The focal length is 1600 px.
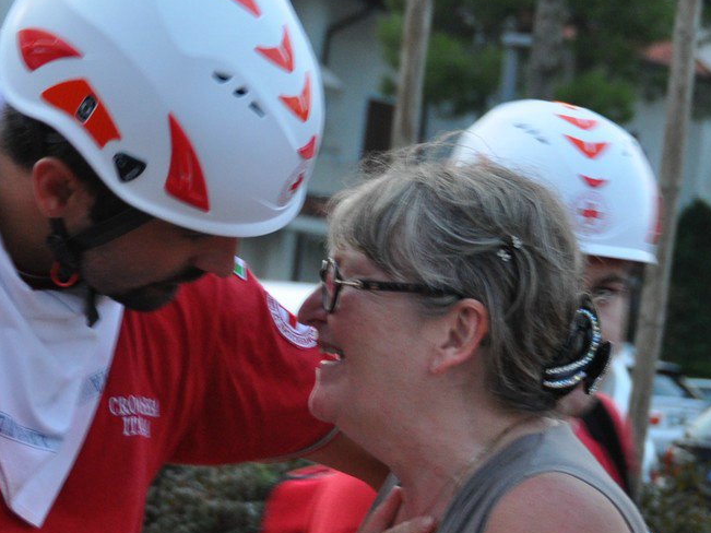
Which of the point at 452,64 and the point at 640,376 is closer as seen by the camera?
the point at 640,376

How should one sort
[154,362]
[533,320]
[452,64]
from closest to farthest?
1. [533,320]
2. [154,362]
3. [452,64]

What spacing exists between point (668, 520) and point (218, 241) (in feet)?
11.5

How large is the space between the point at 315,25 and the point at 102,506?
93.6 ft

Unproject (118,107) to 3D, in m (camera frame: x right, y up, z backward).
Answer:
(-0.34, 0.23, -2.34)

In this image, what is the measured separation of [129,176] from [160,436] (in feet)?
1.66

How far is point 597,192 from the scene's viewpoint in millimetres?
3673

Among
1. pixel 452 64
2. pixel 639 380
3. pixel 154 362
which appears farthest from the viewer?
pixel 452 64

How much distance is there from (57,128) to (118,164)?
0.37 ft

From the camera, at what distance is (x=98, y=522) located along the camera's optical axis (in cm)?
243

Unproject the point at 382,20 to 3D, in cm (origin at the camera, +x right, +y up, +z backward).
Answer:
(49, 448, -2957)

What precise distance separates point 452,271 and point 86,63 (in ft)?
2.03

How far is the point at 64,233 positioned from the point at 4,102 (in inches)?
10.5

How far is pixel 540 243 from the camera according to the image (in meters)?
2.26

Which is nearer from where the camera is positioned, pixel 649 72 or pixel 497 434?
pixel 497 434

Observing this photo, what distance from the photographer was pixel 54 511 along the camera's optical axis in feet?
7.73

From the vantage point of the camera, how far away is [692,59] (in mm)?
6910

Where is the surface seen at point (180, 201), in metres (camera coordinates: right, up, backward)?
(-0.26, 0.10, -2.38)

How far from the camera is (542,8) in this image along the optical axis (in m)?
8.40

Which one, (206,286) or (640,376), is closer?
(206,286)

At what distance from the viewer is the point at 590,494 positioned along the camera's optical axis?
6.77 ft

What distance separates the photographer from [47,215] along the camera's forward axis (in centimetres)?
237

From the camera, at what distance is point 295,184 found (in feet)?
8.18
